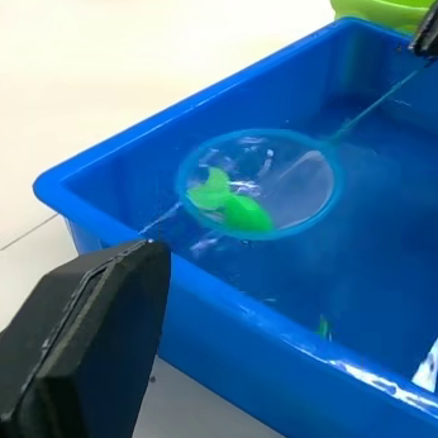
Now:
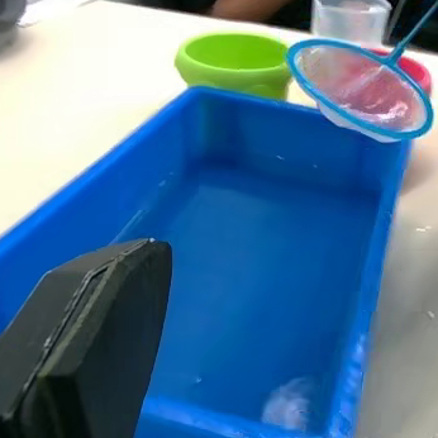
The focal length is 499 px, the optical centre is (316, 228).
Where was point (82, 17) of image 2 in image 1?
out of view
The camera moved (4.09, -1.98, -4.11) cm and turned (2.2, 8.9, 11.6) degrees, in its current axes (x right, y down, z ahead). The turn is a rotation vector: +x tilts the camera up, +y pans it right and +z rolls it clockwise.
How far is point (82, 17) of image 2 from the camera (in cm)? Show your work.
In image 1: out of view, so can't triangulate
Estimated depth ≈ 79.8 cm
